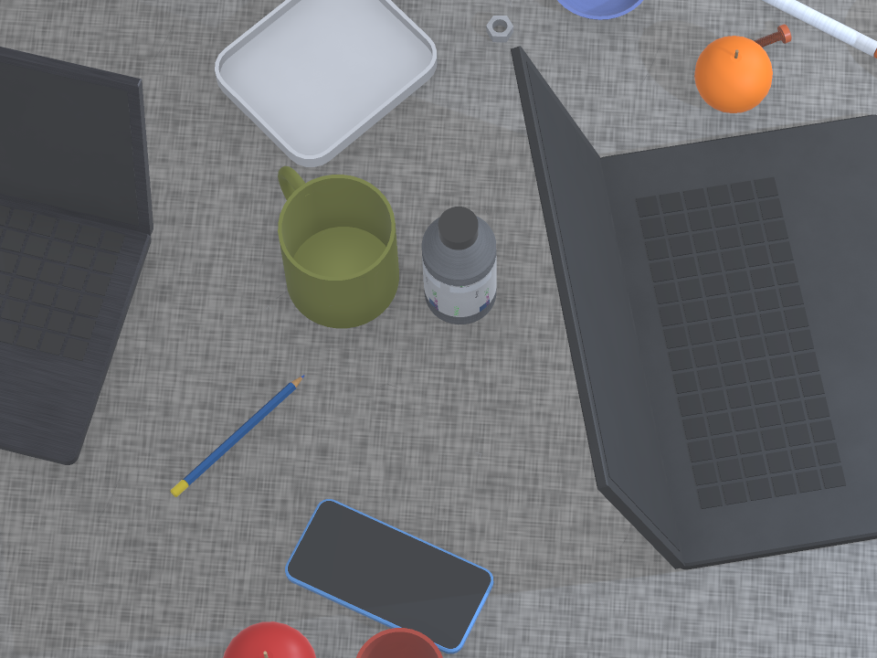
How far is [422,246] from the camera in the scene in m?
2.23

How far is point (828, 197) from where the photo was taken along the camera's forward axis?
7.625 feet

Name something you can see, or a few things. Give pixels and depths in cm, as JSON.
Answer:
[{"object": "tray", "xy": [324, 72], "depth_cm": 238.8}, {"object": "bottle", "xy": [459, 267], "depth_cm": 221.6}]

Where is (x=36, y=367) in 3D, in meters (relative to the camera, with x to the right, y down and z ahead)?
(-0.310, 0.030, 2.281)

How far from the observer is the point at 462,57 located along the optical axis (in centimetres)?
239.5

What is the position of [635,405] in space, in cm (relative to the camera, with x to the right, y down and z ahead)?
(14.6, 5.7, 219.2)

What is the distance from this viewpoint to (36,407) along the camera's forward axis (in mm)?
2268

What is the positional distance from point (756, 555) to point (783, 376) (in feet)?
0.48

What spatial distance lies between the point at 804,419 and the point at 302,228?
416mm

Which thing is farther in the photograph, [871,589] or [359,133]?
[359,133]

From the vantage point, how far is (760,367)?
2267 millimetres

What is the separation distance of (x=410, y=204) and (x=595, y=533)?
12.24 inches

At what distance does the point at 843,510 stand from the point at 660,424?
0.15 m

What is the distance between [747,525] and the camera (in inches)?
87.31

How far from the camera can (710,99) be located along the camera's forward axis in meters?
2.34

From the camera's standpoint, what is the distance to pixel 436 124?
2371mm
